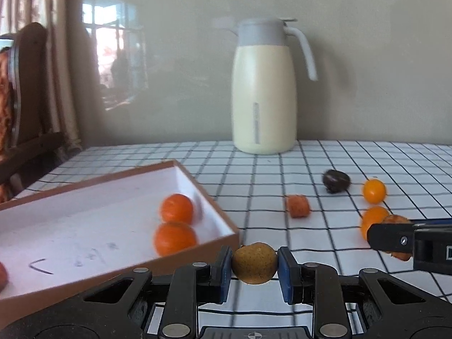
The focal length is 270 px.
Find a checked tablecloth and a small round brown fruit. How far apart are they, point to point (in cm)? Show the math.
Checked tablecloth: at (417, 174), depth ≈ 42.8 cm
Small round brown fruit: at (254, 263), depth ≈ 13.2 cm
Difference in the image plane ≈ 30.6 cm
Depth difference = 42.8 − 13.2 = 29.6 cm
Total distance = √(difference in the image plane² + depth difference²) = √(30.6² + 29.6²) = 42.6 cm
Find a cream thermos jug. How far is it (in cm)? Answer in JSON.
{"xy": [264, 91], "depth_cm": 47.8}
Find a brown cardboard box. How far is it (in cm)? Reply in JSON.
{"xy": [205, 249], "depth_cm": 20.6}
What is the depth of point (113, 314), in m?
0.061
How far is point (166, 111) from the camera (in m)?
0.643
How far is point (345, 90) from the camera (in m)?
0.595
